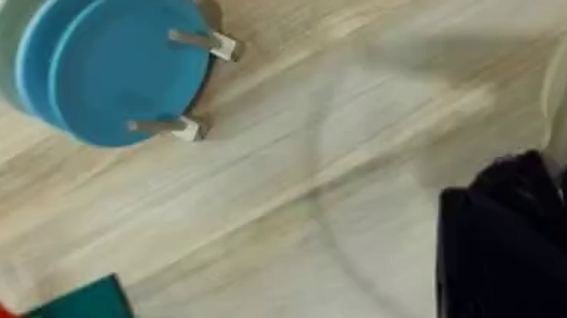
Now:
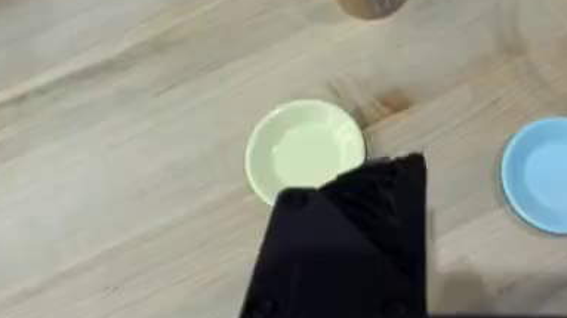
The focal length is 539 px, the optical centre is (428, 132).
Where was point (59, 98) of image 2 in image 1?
[351, 192]
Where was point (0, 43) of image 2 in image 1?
[281, 135]
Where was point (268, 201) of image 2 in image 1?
out of view
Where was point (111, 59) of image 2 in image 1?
[392, 152]
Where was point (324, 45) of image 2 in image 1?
out of view
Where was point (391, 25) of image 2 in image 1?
out of view
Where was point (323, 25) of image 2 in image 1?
out of view
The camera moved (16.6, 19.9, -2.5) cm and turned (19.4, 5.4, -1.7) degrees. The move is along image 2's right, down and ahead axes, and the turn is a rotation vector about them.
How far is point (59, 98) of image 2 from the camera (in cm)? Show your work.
Same point in image 1: (351, 192)
Lens distortion: small
Without the rotation = (351, 192) rotated by (-19.4, -5.4, 1.7) degrees = (282, 392)
Shift in y = 392 − 98 = 294 px
Pixels from centre = 392 − 132 = 260 px
Depth = (focal length × move down − pixels from centre × move ahead) / shift = (539 × 19.9 − 260 × (-2.5)) / 294 = (10726.1 − (-650)) / 294 = 11376.1 / 294 = 38.7 cm
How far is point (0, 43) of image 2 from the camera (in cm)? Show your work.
Same point in image 1: (281, 135)
Lens distortion: small
Without the rotation = (281, 135) rotated by (-19.4, -5.4, 1.7) degrees = (210, 323)
Shift in y = 323 − 43 = 280 px
Pixels from centre = 323 − 132 = 191 px
Depth = (focal length × move down − pixels from centre × move ahead) / shift = (539 × 19.9 − 191 × (-2.5)) / 280 = (10726.1 − (-477.5)) / 280 = 11203.6 / 280 = 40.0 cm
